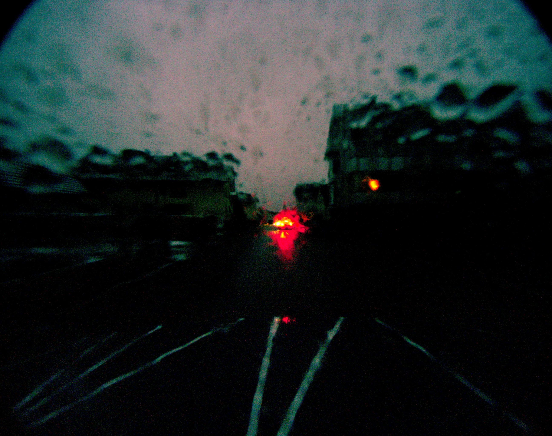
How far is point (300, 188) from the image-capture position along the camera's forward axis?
152 feet

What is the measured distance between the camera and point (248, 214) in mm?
53597

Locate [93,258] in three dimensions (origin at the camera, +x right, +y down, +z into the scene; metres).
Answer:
(-4.82, 1.02, 5.08)

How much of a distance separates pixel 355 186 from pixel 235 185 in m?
21.6

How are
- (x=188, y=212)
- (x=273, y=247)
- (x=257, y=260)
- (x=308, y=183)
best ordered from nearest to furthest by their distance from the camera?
(x=257, y=260) < (x=273, y=247) < (x=188, y=212) < (x=308, y=183)

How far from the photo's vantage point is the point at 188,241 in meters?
11.8

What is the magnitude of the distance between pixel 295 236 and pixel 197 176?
14710 mm

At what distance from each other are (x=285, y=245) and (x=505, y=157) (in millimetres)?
21798

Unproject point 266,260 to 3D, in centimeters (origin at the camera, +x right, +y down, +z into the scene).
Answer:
(-41, 162, 779)

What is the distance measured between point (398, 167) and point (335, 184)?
253 inches

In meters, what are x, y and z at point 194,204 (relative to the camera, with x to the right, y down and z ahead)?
(-10.25, -1.91, 24.08)

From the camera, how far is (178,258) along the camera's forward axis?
7513mm

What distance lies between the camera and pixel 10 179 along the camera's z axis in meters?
13.8

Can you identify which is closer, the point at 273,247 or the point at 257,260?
the point at 257,260

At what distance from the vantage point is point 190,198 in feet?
77.6

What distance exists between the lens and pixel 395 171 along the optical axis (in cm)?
1640

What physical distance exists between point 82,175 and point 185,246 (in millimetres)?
21577

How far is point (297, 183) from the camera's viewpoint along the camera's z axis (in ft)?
157

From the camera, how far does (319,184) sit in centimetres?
4744

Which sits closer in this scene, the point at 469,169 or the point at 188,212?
the point at 469,169

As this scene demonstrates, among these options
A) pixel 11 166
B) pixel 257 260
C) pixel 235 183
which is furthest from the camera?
pixel 235 183

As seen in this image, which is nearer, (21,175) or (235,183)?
(21,175)

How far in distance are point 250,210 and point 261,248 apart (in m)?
43.5
